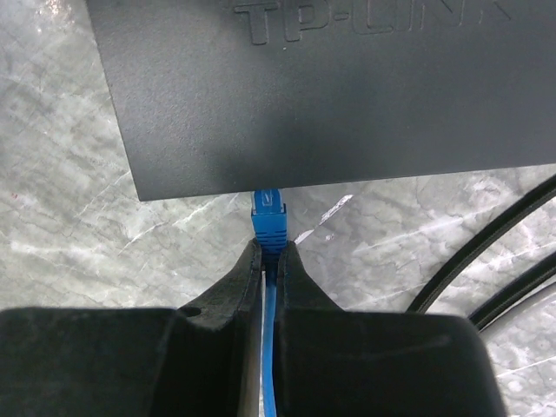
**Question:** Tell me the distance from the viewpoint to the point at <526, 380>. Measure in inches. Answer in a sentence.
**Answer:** The distance from the camera to the point at <526, 380> is 7.4 inches.

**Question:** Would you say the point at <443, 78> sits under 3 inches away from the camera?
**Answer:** No.

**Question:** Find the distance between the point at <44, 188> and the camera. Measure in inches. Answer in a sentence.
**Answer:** The camera depth at the point at <44, 188> is 5.5 inches.

